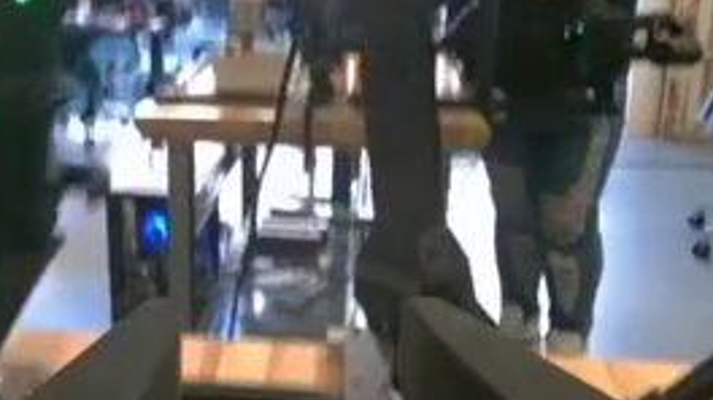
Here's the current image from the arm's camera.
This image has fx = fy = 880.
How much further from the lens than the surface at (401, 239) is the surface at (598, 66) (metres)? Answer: 1.37 meters
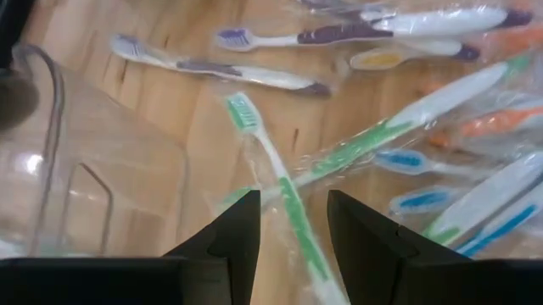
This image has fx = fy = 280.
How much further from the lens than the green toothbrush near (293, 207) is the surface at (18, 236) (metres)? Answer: 0.06 meters
